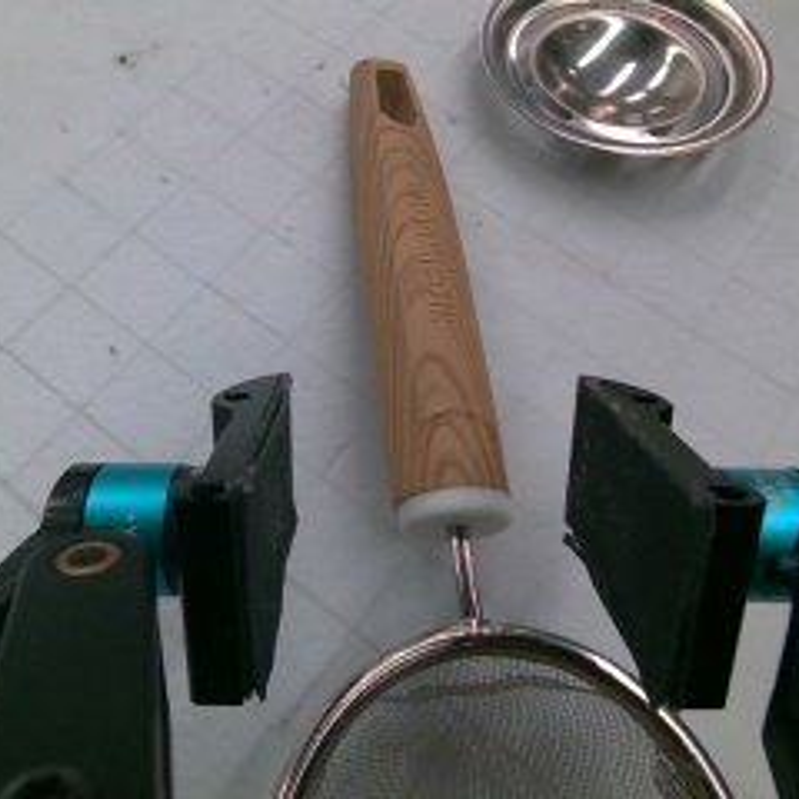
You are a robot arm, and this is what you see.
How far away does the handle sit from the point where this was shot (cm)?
13.0 centimeters
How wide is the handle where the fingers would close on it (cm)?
2.1 centimeters
